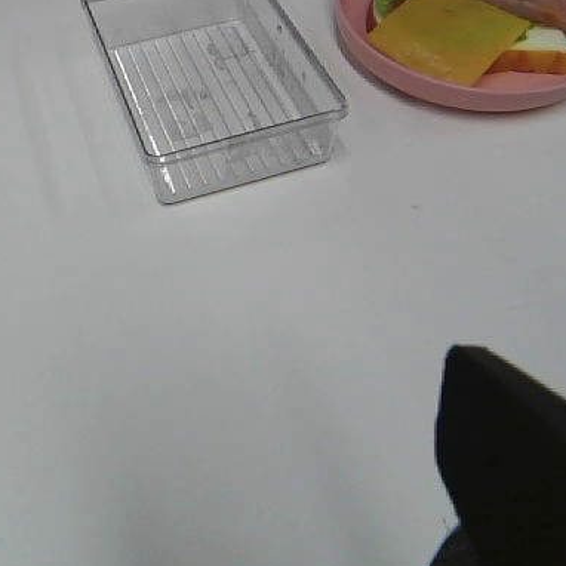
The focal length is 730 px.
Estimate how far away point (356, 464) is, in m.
0.36
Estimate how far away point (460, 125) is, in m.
0.51
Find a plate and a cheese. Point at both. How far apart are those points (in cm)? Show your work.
Plate: pixel (498, 92), depth ≈ 49.2 cm
Cheese: pixel (445, 33), depth ≈ 53.3 cm
Difference across the image ≈ 5.4 cm
Depth difference = 53.3 - 49.2 = 4.1 cm
Total distance = √(difference across the image² + depth difference²) = √(5.4² + 4.1²) = 6.8 cm
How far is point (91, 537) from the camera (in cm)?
34.1
